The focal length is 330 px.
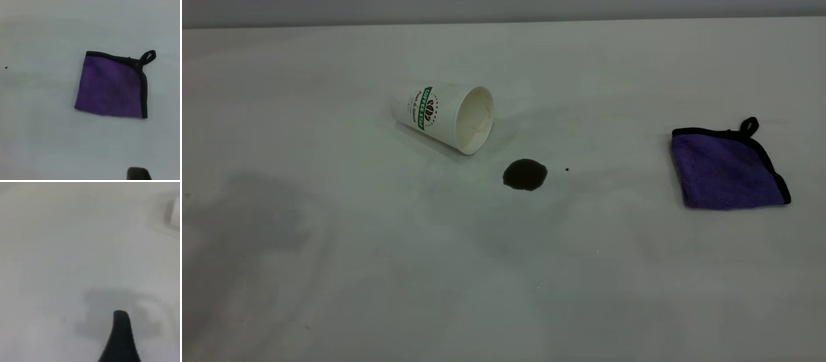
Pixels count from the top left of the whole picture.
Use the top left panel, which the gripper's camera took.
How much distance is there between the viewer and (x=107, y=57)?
57.2 cm

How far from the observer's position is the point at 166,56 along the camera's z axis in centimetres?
59.7

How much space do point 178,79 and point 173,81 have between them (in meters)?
0.011

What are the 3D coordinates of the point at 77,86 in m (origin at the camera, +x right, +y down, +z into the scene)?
(-0.022, -0.006, 0.556)

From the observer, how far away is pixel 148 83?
0.565 m

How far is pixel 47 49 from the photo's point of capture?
597 mm

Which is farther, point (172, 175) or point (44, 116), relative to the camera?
point (44, 116)

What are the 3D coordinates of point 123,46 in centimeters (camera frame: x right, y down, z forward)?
(6.2, -8.1, 60.6)

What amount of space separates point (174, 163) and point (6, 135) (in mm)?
259

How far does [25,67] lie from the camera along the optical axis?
1.883 ft

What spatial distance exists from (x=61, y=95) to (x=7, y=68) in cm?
11.0

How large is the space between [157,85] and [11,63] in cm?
25.8

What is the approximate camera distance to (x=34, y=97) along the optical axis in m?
0.541

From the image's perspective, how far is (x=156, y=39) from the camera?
0.617 meters

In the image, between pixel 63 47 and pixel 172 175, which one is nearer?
pixel 172 175

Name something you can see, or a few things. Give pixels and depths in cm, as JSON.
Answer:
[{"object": "rag", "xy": [112, 84], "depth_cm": 55.1}]

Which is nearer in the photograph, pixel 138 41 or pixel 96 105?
pixel 96 105

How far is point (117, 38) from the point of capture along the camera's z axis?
0.616 meters
